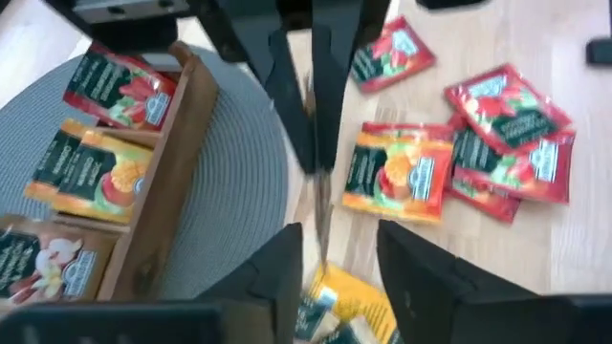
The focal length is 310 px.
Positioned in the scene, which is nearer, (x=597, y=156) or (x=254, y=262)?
(x=254, y=262)

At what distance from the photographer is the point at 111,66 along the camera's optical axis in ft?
0.872

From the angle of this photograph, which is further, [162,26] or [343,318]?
[343,318]

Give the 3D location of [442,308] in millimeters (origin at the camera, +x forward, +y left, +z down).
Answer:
(63, -27, 27)

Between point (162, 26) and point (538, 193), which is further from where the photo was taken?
point (538, 193)

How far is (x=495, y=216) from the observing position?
0.231 m

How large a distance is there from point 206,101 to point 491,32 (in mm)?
280

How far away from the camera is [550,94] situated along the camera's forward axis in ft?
0.853

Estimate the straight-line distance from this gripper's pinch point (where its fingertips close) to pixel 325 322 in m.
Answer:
0.135

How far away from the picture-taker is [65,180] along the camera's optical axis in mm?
235

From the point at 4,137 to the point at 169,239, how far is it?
10.14 inches

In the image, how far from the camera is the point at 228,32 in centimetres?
12.5

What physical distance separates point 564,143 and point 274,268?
0.850ft

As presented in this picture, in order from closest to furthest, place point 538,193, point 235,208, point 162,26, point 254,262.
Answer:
point 254,262 < point 162,26 < point 538,193 < point 235,208

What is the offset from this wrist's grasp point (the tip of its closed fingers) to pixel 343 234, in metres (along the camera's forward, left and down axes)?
(0.135, -0.018, 0.028)

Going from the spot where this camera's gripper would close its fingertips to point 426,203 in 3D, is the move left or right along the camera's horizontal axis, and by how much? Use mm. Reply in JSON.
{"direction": "right", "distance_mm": 78}

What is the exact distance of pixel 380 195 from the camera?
0.244 meters

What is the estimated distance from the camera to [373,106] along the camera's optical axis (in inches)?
11.16

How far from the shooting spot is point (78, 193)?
23.7 centimetres

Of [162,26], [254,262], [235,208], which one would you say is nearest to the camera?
[254,262]

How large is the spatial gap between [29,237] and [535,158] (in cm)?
37.1

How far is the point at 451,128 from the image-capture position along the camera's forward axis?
0.832 ft

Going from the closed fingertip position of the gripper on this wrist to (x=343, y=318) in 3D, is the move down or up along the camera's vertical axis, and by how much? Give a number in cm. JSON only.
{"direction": "down", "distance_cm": 8.3}

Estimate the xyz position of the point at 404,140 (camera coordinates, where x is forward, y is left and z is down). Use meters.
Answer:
(0.253, -0.078, -0.028)

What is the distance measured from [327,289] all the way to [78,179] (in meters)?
0.210

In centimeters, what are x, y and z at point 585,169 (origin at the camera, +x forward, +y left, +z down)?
(23.3, -21.1, -0.4)

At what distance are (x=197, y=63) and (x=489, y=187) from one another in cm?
26.2
